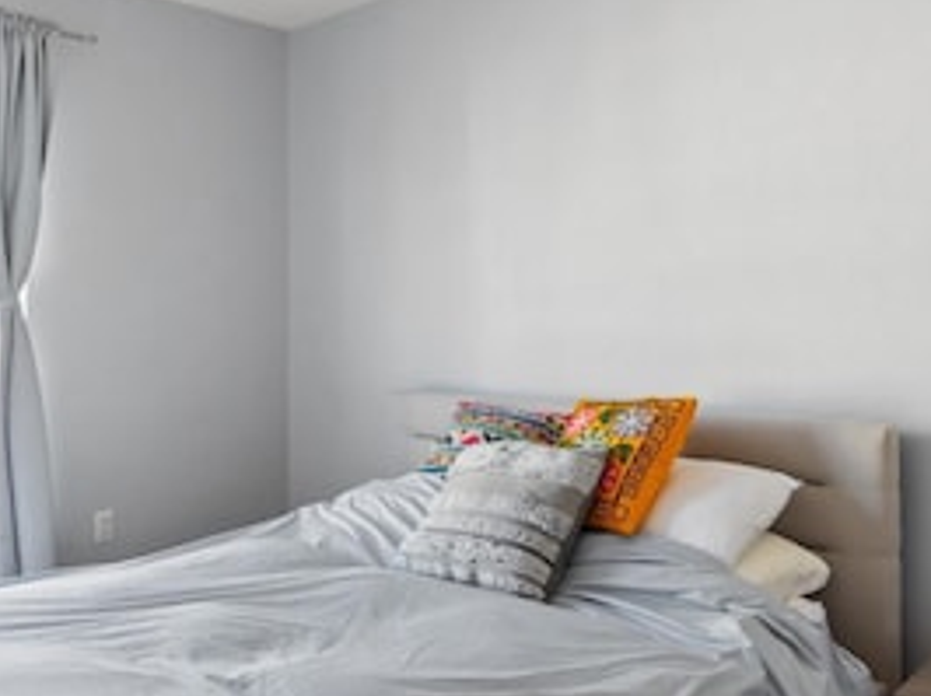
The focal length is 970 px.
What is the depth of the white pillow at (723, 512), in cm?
236.3
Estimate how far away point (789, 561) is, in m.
2.324
